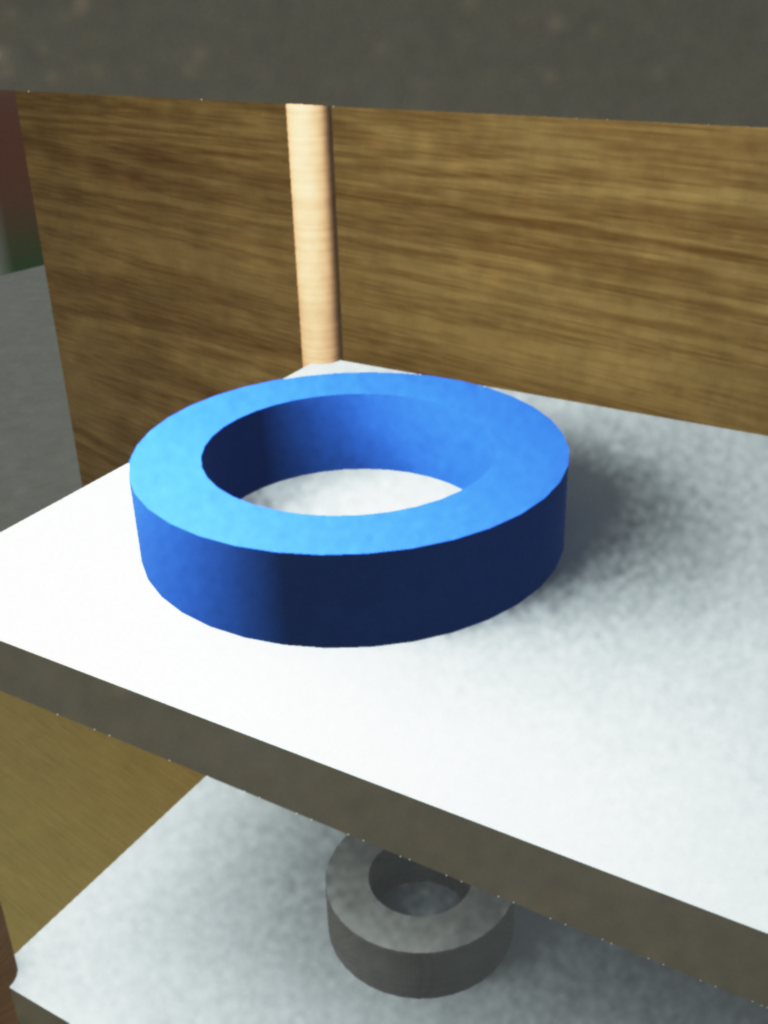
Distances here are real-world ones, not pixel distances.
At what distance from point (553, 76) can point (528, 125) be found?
0.729 meters

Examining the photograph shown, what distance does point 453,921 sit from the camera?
0.322 metres

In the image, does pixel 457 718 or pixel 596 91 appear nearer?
pixel 596 91

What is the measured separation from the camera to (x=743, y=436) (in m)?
0.341

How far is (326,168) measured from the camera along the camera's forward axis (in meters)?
0.380

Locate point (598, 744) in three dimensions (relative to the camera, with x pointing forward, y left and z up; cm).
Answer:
(21.3, -4.2, -4.5)

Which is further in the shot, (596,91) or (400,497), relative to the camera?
(400,497)

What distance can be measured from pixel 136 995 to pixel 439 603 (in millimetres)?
170

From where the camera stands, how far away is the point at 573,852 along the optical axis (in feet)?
0.615

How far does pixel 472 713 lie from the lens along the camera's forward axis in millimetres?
222

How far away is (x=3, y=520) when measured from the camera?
2776 mm

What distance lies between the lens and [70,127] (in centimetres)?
119.9

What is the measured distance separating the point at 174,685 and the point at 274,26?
0.136 m

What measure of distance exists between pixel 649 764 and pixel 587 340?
67.9 cm

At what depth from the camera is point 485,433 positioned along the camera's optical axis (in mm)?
293

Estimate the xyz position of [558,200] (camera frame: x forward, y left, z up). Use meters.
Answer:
(0.824, -0.131, 0.234)

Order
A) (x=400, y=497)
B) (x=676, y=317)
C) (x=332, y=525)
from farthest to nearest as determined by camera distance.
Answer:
(x=676, y=317) > (x=400, y=497) > (x=332, y=525)

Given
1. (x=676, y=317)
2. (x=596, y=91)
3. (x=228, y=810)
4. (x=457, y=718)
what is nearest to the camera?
(x=596, y=91)

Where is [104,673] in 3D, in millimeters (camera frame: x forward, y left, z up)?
(238, 61, -35)

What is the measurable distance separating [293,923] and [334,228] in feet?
0.775

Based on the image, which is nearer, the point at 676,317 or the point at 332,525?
the point at 332,525

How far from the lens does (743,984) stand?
0.178 meters

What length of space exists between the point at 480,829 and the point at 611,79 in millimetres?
126
